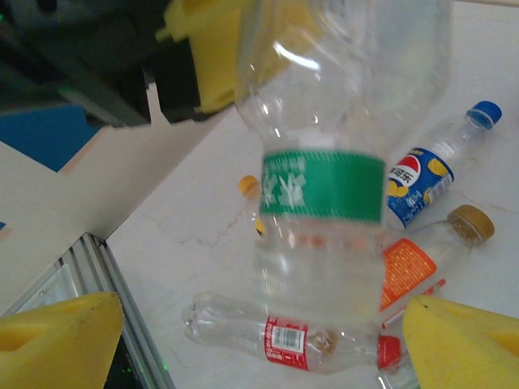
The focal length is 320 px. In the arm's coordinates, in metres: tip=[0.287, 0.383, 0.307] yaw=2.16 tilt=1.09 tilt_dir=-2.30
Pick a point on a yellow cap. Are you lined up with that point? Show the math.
Yellow cap: pixel (471, 223)
Where the gripper would land if lowered vertically: (378, 367)
Offset right in the image ≈ 0.111 m
Offset up in the image ≈ 0.122 m
Image right, in the arm's axes = (cos(yaw), sin(yaw)) = (cos(2.16), sin(2.16)) = (-0.556, 0.831)
Image up, in the arm's axes = (-sin(yaw), cos(yaw)) = (-0.831, -0.556)
Move = offset right · image right + offset up · image up = 0.111 · (-0.556, 0.831) + 0.122 · (-0.831, -0.556) = (-0.163, 0.024) m
Target = tip + move = (0.287, 0.383) + (-0.163, 0.024) = (0.124, 0.407) m
Length of the move = √((-0.163)² + 0.024²) = 0.165 m
Lined up (within 0.02 m)? 0.165 ≥ 0.02, so no
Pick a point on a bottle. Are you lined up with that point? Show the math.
Bottle: pixel (219, 320)
Where the gripper would land if lowered vertically: (378, 367)
Offset right in the image ≈ -0.183 m
Offset up in the image ≈ 0.056 m
Image right, in the arm's axes = (cos(yaw), sin(yaw)) = (cos(2.16), sin(2.16)) = (-0.556, 0.831)
Image up, in the arm's axes = (-sin(yaw), cos(yaw)) = (-0.831, -0.556)
Move = offset right · image right + offset up · image up = -0.183 · (-0.556, 0.831) + 0.056 · (-0.831, -0.556) = (0.055, -0.183) m
Target = tip + move = (0.287, 0.383) + (0.055, -0.183) = (0.342, 0.200) m
Length of the move = √(0.055² + (-0.183)²) = 0.191 m
Lined up (within 0.02 m)? 0.191 ≥ 0.02, so no
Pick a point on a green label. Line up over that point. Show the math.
Green label: pixel (327, 184)
Where the gripper would land if lowered vertically: (378, 367)
Offset right in the image ≈ 0.026 m, ignoring height (the point only appears left of the landing spot because of the viewpoint)
Offset up in the image ≈ 0.025 m
Image right, in the arm's axes = (cos(yaw), sin(yaw)) = (cos(2.16), sin(2.16)) = (-0.556, 0.831)
Image up, in the arm's axes = (-sin(yaw), cos(yaw)) = (-0.831, -0.556)
Move = offset right · image right + offset up · image up = 0.026 · (-0.556, 0.831) + 0.025 · (-0.831, -0.556) = (-0.035, 0.008) m
Target = tip + move = (0.287, 0.383) + (-0.035, 0.008) = (0.252, 0.391) m
Length of the move = √((-0.035)² + 0.008²) = 0.036 m
Lined up already (within 0.02 m)? 0.036 ≥ 0.02, so no
